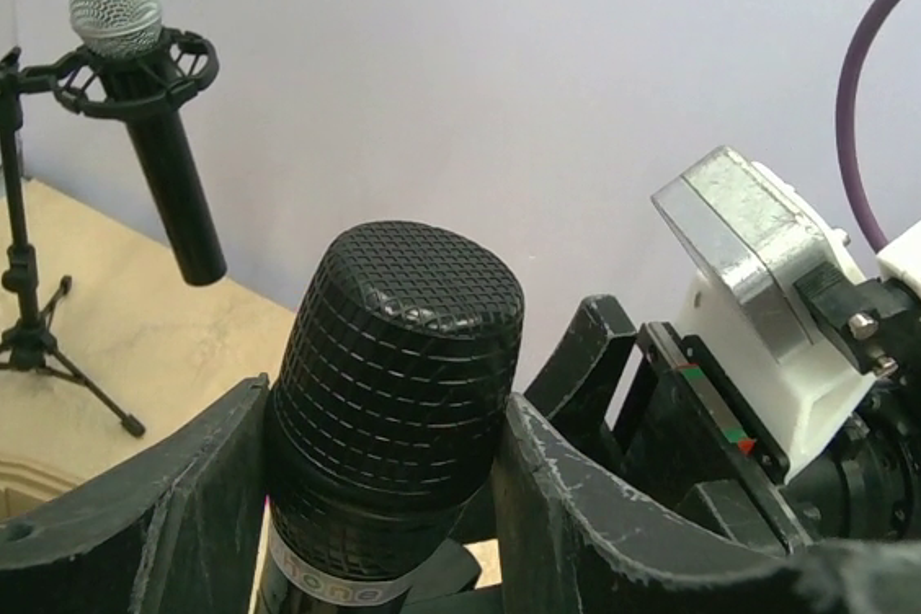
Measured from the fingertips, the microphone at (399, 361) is 4.5 cm away.
